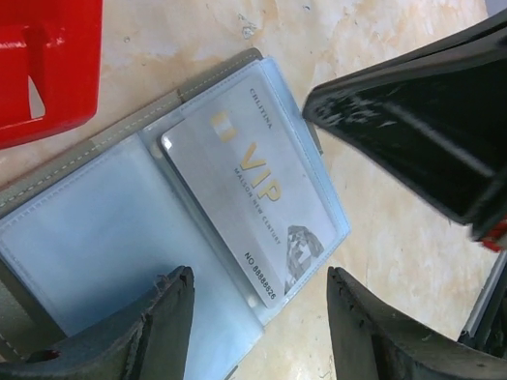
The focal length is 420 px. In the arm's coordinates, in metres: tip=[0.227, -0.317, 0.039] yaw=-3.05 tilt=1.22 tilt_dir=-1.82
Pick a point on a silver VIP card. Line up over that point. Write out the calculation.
Silver VIP card: pixel (253, 198)
Spot straight below the gripper: (221, 279)
Offset right in the image: about 0.010 m
Offset up in the image: about 0.033 m
Image right, in the arm's axes = (cos(yaw), sin(yaw)) = (cos(-3.05), sin(-3.05)) = (-0.996, -0.091)
Image up, in the arm's axes = (-sin(yaw), cos(yaw)) = (0.091, -0.996)
Move = offset right * image right + offset up * image up = 0.010 * (-0.996, -0.091) + 0.033 * (0.091, -0.996) = (-0.007, -0.034) m
New position = tip + move = (0.227, -0.317) + (-0.007, -0.034) = (0.220, -0.351) m
Length of the move = sqrt((-0.007)^2 + (-0.034)^2) = 0.035 m
Lined up before moving (within 0.02 m)? 0.035 >= 0.02, so no
